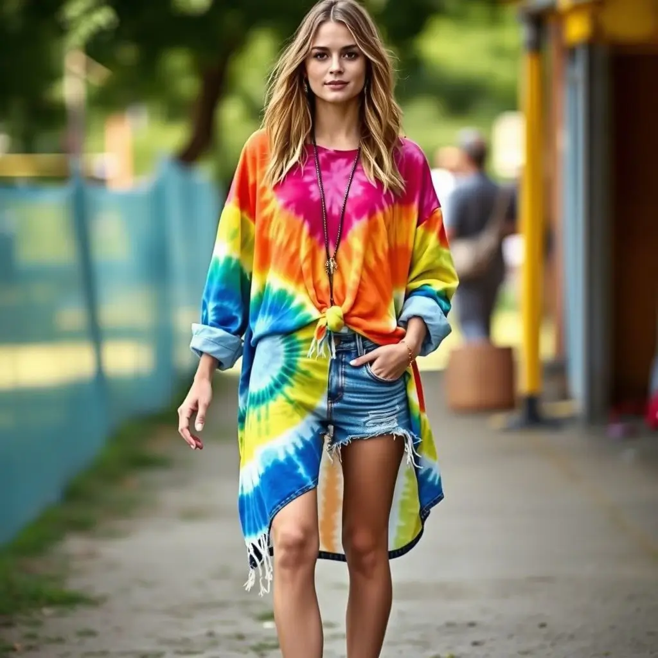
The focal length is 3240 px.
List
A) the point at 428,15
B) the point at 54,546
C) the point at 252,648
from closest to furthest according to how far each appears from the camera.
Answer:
the point at 252,648 < the point at 54,546 < the point at 428,15

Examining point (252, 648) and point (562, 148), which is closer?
point (252, 648)

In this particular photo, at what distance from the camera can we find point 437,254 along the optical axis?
8234mm

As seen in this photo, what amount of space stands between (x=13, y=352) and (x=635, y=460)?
512 cm

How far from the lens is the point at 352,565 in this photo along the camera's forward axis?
324 inches

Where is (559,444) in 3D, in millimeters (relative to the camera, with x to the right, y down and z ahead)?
(1379, 690, 19391)

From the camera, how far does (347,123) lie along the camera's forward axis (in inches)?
320

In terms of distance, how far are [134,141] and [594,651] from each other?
182 feet

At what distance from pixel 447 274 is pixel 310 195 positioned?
0.52 metres

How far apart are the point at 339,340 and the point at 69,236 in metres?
9.61

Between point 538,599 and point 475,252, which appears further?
point 475,252

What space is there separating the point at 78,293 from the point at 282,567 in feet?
32.8

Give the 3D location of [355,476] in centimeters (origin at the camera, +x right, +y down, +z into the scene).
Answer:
(7, 37, 806)

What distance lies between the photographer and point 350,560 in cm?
823

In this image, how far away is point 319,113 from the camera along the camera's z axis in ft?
26.7

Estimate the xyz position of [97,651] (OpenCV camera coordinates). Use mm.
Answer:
(-749, 1045, 10508)

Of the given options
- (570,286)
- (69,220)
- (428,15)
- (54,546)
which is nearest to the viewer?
(54,546)

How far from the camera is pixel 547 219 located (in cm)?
3400

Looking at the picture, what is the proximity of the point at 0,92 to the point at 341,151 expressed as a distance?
84.5 ft

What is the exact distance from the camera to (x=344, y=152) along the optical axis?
8078 mm

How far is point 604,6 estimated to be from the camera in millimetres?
19781

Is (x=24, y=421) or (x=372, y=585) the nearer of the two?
(x=372, y=585)

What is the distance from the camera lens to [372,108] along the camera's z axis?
8.13 m
